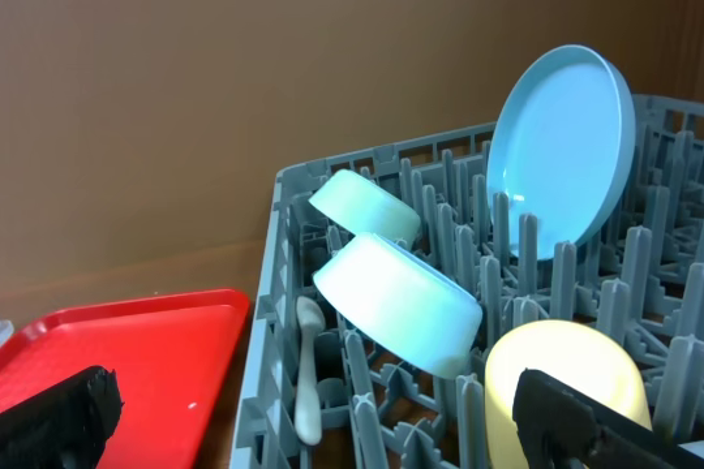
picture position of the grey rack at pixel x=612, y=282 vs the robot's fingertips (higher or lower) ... higher
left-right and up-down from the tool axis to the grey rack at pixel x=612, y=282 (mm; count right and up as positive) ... [173, -56]
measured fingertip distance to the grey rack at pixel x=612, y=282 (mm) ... 229
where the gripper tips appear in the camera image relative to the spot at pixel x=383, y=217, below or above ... below
